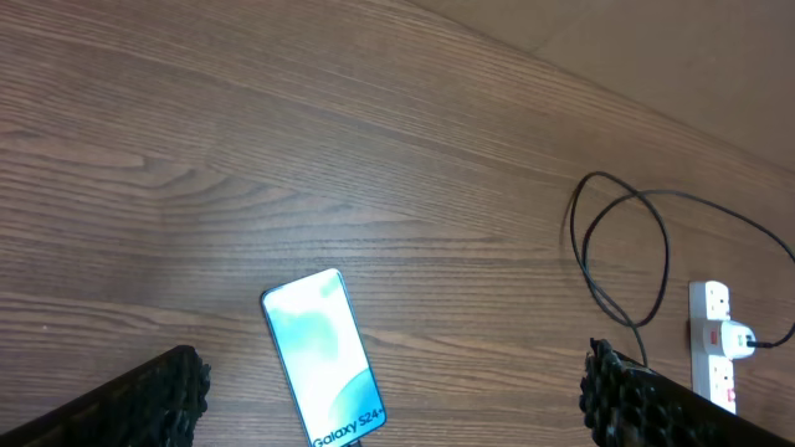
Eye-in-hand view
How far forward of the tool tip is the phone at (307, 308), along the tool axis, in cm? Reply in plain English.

In the pointing direction, the distance still to close between the jaws and the phone at (307, 308) is 22.8 centimeters.

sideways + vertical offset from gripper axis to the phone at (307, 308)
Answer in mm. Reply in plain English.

The in-plane displacement from the gripper axis to the phone at (307, 308) amounts to 84 millimeters to the left and 161 millimeters down.

